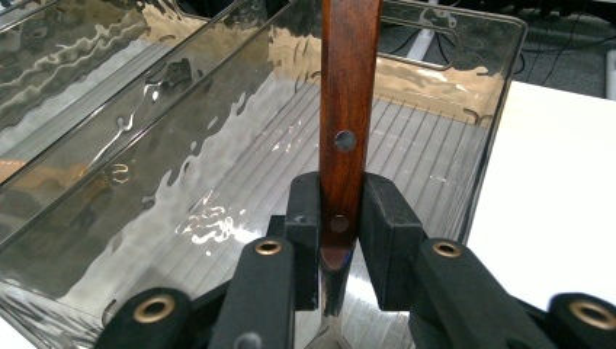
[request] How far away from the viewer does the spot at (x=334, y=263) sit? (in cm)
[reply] ~9.4 centimeters.
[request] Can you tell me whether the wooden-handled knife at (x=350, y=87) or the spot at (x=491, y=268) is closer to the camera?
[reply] The wooden-handled knife at (x=350, y=87).
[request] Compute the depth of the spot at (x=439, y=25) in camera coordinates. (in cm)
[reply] ~21.7 centimeters.
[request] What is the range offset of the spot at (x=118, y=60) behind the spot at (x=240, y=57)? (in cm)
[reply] ~11.8 centimeters.
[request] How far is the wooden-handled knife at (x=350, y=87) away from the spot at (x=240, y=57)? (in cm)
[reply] ~14.9 centimeters.
